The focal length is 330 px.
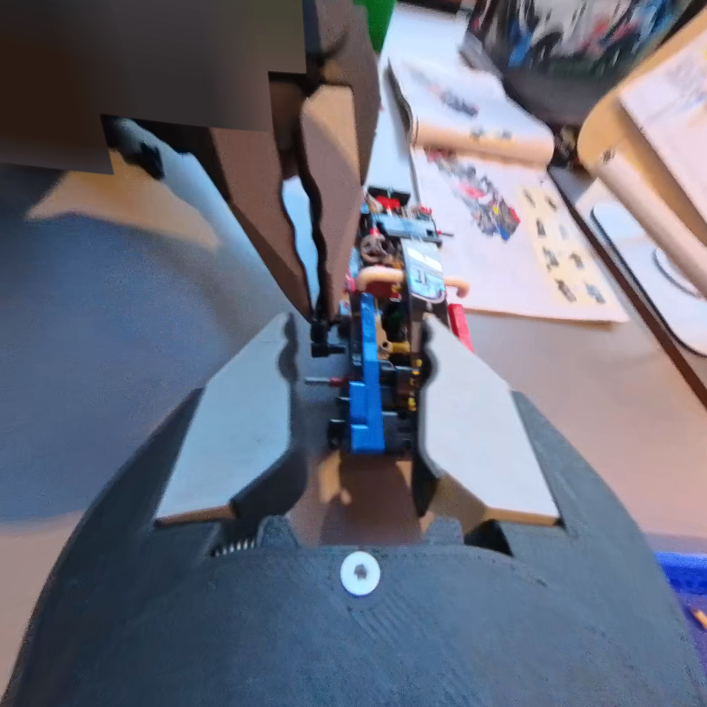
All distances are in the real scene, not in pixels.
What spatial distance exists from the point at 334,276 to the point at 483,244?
236 mm

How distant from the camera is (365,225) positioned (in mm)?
250

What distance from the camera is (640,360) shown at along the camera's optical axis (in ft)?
0.973

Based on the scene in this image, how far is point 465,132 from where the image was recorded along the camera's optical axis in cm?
39.2

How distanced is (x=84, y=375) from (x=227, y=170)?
0.512 ft

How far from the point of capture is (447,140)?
393 millimetres

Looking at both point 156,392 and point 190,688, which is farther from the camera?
point 156,392

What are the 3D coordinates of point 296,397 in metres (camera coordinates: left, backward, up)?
(0.016, -0.095, -0.013)

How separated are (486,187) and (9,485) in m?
0.471

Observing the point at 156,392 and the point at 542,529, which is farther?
the point at 156,392

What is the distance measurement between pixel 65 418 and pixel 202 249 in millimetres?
148

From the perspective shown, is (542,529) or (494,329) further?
(494,329)

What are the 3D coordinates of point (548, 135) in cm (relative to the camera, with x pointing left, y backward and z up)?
(-25.1, -41.4, 28.2)

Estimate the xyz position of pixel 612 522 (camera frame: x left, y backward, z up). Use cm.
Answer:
(-4.8, -6.1, -3.2)

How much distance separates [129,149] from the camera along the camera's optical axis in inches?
11.94

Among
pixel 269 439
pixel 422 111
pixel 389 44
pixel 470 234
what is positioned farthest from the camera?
pixel 389 44

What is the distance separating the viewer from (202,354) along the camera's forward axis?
0.727 ft

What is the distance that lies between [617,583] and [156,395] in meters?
0.223

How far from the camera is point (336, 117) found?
0.470 ft

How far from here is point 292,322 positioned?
133 mm

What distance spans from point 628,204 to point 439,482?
39.3cm

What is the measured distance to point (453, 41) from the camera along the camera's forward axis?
2.040 feet

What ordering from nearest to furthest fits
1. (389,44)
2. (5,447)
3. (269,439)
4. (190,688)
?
(190,688) < (269,439) < (5,447) < (389,44)
